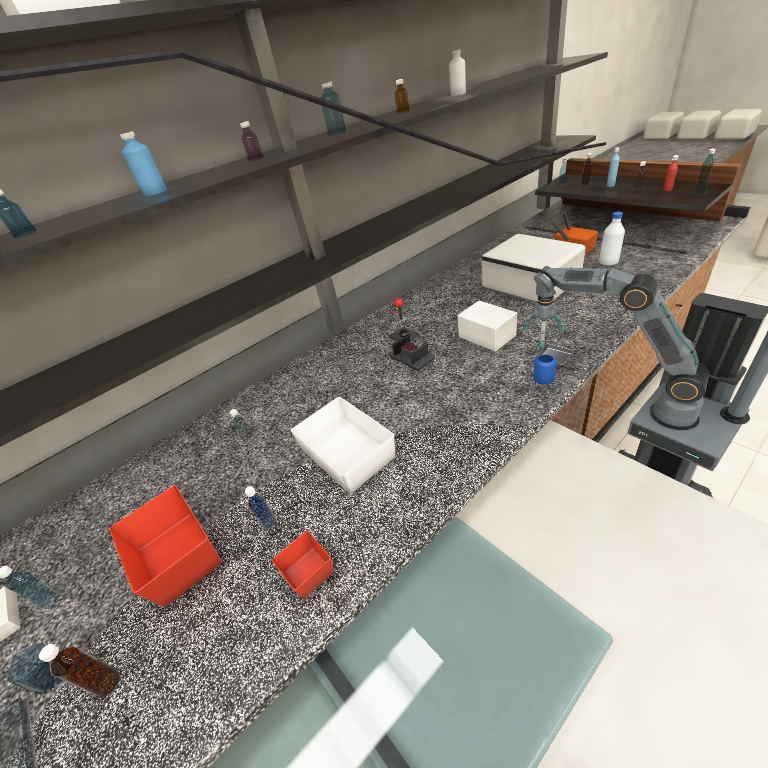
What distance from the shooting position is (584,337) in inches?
79.88

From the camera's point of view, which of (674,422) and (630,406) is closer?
(674,422)

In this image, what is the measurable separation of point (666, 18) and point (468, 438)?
18.550 ft

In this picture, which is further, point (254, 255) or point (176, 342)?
point (254, 255)

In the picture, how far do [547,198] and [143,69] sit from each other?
2.886 metres

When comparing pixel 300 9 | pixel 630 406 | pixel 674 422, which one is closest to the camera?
pixel 674 422

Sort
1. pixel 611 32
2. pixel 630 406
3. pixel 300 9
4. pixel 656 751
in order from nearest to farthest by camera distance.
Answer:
pixel 656 751, pixel 300 9, pixel 630 406, pixel 611 32

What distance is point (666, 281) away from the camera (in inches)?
90.14

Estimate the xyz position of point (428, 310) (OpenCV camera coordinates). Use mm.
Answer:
(270, -446, 2479)

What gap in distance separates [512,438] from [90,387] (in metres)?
1.614

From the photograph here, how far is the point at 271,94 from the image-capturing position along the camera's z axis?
1.675 meters

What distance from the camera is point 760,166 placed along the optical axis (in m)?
4.932

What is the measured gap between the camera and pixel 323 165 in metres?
2.144

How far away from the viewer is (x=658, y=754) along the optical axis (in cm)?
95.5

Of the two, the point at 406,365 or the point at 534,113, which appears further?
the point at 534,113

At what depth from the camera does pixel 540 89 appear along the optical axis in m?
3.043

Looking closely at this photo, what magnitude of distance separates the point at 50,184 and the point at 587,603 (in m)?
2.293

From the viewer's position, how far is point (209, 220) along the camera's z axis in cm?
188.1

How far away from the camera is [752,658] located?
105.9cm

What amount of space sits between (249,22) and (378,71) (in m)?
0.827

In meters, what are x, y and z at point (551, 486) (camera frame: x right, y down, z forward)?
(0.630, 0.386, 1.538)

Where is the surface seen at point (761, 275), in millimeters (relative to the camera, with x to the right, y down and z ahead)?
(3449, -991, 3735)

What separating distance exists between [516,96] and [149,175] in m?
2.610
